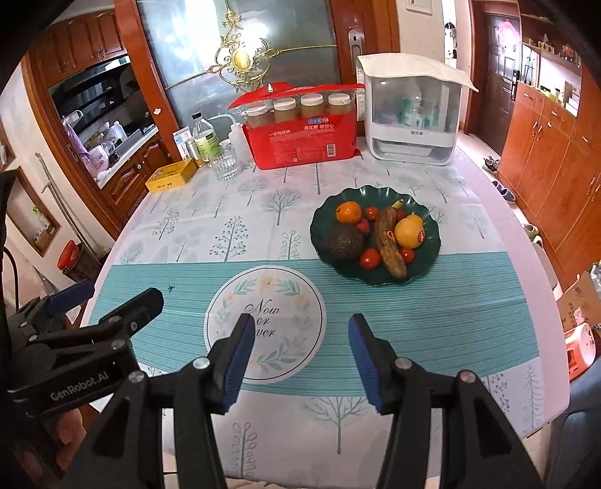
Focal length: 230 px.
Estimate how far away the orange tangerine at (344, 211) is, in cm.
40.0
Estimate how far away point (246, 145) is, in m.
0.634
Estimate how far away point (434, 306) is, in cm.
31.6
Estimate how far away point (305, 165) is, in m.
0.601
